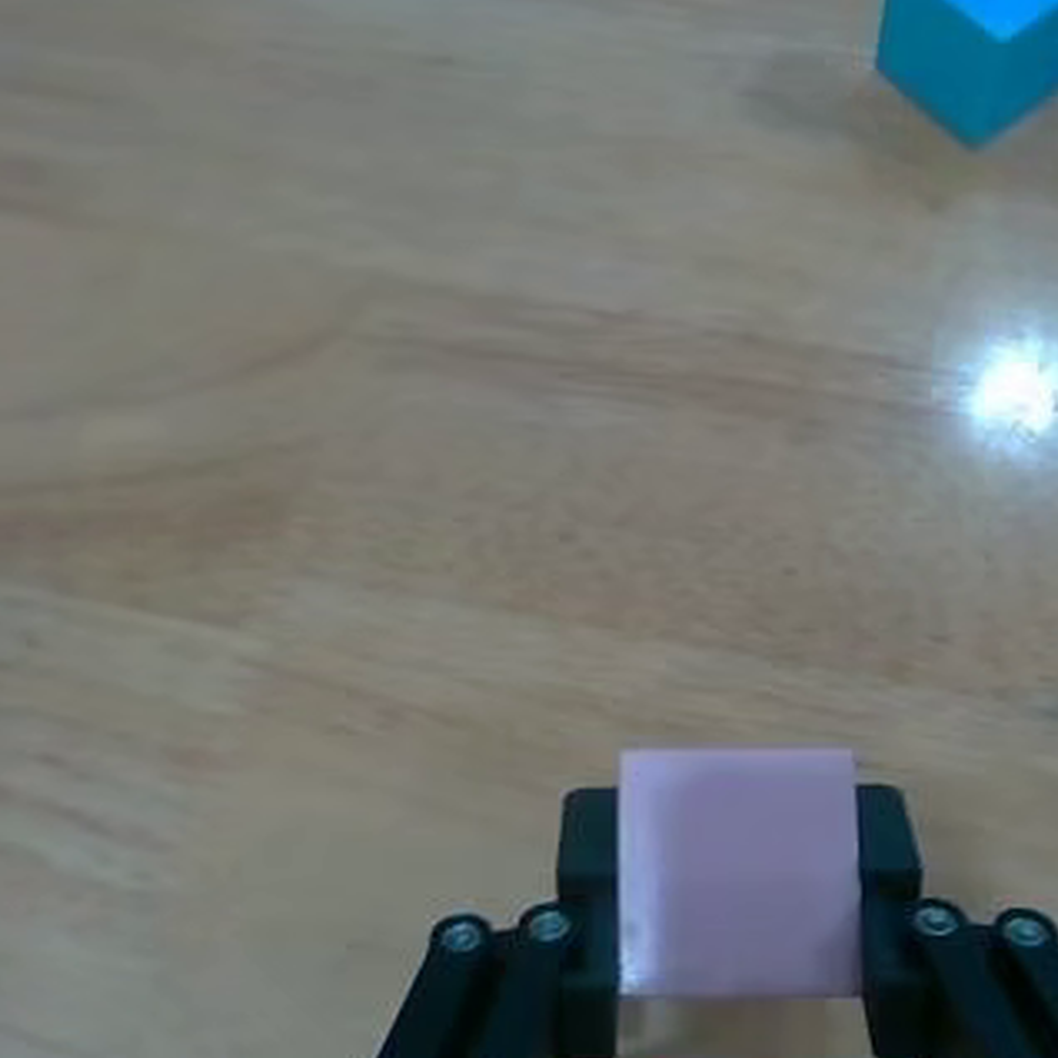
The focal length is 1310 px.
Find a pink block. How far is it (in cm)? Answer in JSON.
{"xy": [736, 836], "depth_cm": 16.2}
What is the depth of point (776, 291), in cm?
25.2
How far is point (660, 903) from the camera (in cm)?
16.0
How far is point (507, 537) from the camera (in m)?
0.230
